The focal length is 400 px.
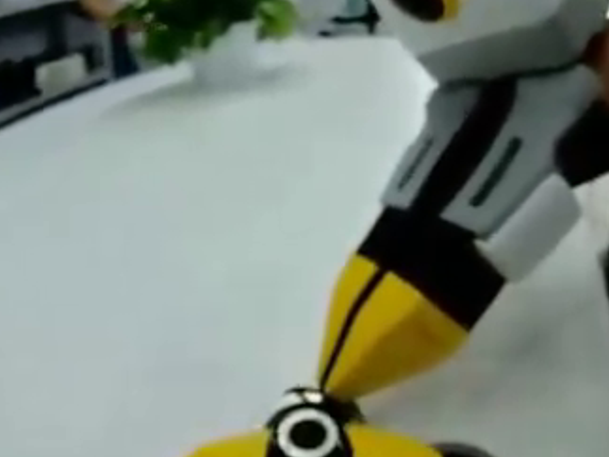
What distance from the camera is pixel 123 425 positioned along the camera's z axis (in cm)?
14.4

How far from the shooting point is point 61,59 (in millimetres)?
1964

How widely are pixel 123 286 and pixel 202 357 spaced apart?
87mm

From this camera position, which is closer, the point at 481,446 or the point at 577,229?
the point at 481,446

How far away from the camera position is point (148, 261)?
25.1 centimetres

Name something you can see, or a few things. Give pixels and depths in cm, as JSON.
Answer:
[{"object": "wheel", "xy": [308, 435], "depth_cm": 12.3}]

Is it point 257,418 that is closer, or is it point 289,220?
point 257,418

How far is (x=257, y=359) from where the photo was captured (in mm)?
176

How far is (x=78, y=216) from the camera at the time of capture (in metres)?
0.320

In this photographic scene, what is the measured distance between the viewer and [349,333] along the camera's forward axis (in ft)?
0.422

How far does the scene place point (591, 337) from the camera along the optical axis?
164 millimetres

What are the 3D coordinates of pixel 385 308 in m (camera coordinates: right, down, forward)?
(0.025, 0.024, 0.120)

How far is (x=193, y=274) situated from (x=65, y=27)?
9.233 ft

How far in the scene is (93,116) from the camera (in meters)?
0.709

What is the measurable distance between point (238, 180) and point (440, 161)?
0.245 meters

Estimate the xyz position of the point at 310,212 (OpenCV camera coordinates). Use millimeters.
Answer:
(4, -12, 290)

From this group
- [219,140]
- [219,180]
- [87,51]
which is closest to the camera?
[219,180]

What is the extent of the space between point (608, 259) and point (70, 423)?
1.066 feet
